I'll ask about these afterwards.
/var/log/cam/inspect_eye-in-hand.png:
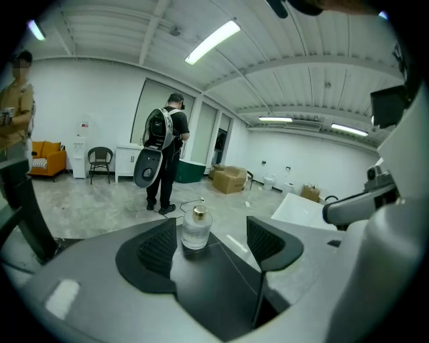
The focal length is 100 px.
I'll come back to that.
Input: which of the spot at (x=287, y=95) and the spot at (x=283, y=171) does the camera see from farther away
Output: Farther: the spot at (x=283, y=171)
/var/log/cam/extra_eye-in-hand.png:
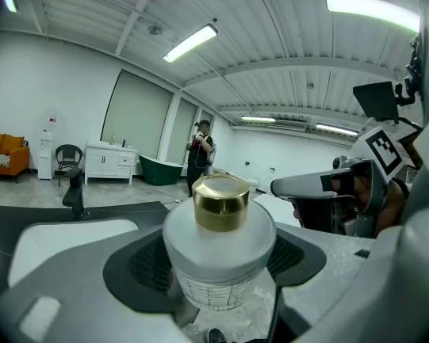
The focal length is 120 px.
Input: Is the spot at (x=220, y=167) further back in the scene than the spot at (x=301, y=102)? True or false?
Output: True
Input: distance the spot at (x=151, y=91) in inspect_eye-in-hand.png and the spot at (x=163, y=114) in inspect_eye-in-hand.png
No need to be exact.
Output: I get 7 feet.
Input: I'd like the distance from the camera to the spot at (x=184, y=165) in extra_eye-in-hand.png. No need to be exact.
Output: 14 feet from the camera.
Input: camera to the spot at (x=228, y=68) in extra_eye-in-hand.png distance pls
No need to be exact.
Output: I'd estimate 6 feet.
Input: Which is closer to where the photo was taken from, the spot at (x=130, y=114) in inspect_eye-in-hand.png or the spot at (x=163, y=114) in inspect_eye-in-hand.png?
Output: Going with the spot at (x=163, y=114) in inspect_eye-in-hand.png.
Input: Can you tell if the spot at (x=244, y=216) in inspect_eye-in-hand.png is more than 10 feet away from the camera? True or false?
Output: False
